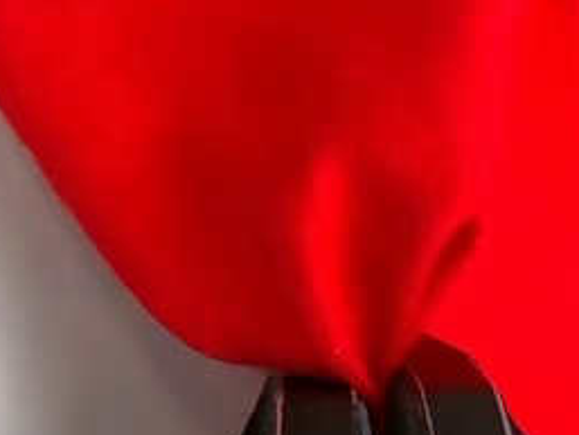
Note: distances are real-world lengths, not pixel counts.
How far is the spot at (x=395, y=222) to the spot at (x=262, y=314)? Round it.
around 2 centimeters

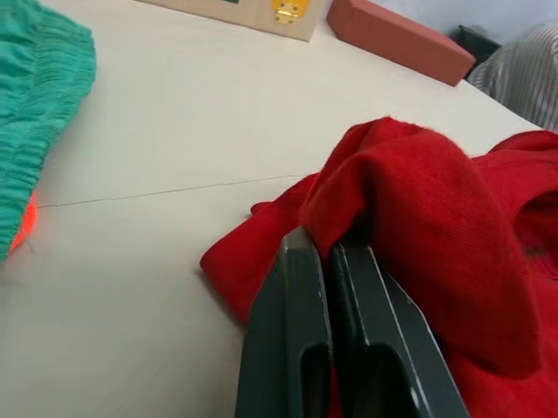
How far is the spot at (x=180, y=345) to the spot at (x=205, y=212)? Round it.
around 6 centimeters

